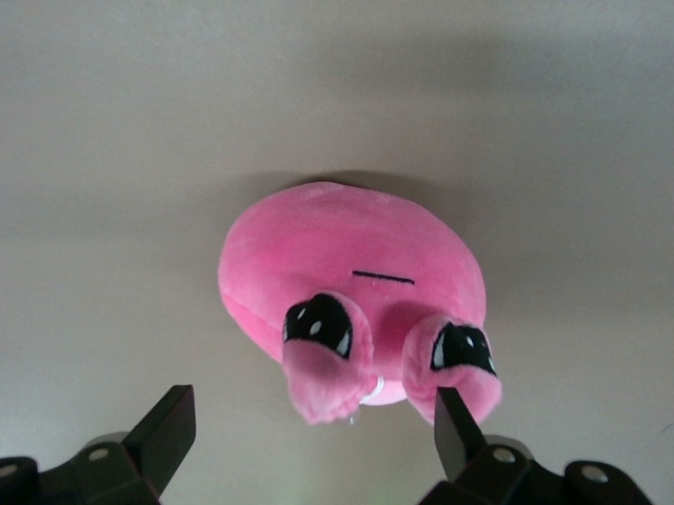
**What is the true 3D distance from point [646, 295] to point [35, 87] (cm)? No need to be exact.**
54 centimetres

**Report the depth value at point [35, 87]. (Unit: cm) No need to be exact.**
29 centimetres

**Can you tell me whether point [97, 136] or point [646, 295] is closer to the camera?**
point [97, 136]

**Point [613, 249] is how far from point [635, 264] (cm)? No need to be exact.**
3 centimetres

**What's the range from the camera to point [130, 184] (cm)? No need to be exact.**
33 centimetres

